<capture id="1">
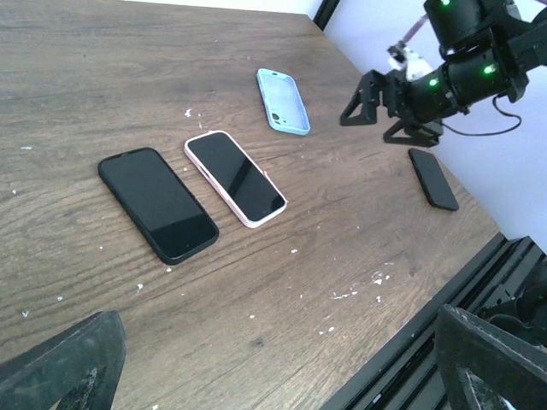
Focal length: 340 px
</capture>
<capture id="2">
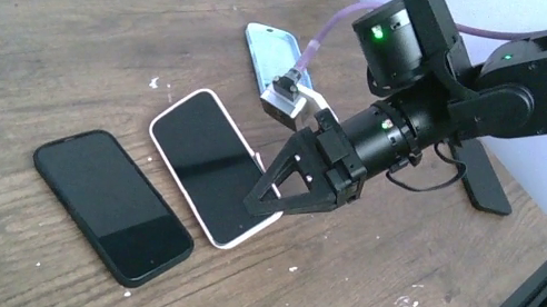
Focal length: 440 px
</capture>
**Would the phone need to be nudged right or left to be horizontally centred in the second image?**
right

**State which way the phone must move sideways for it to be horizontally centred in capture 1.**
right

